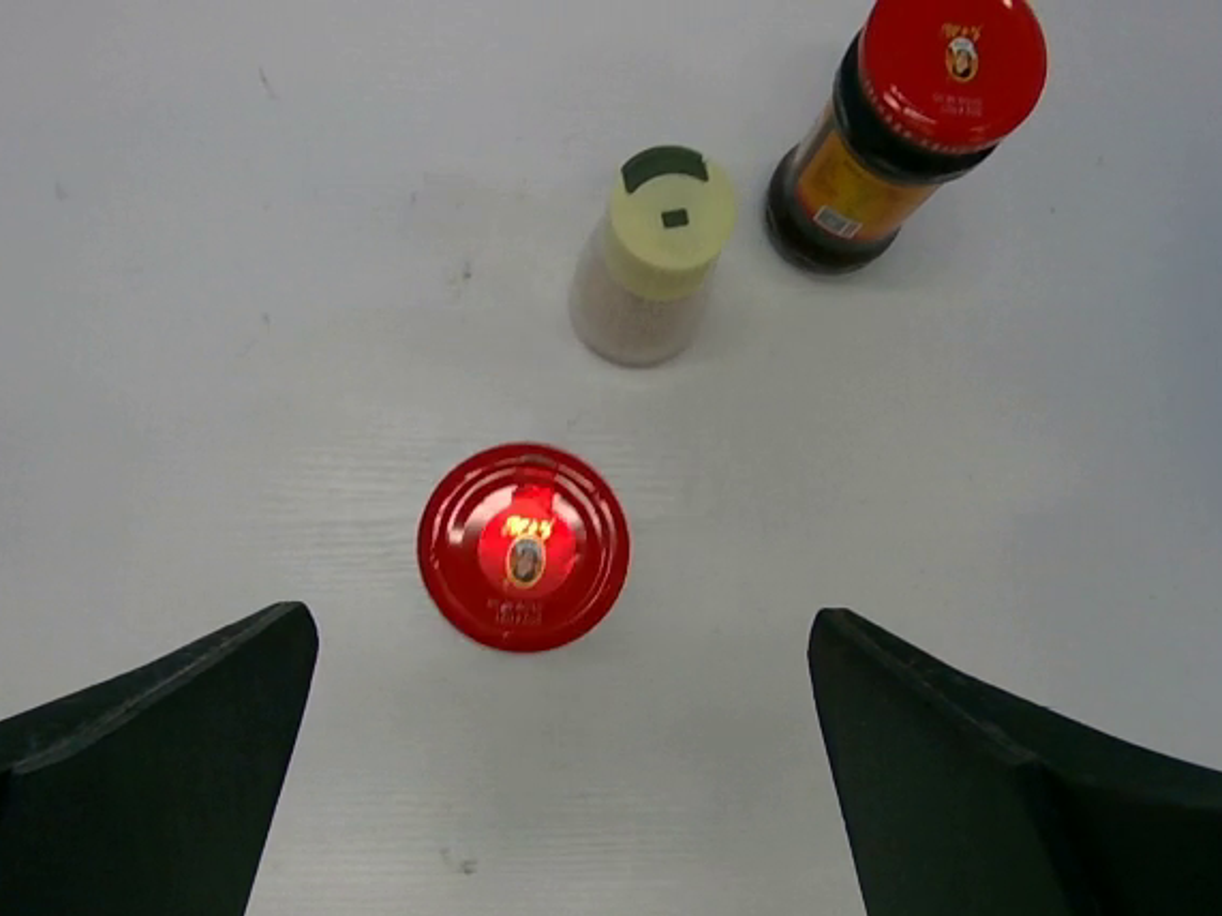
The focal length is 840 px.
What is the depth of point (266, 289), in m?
0.395
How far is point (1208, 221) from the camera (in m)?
0.441
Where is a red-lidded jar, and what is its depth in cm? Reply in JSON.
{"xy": [940, 75], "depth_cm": 29.0}
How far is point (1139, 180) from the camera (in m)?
0.440
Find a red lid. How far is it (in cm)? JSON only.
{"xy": [523, 544], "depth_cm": 25.9}
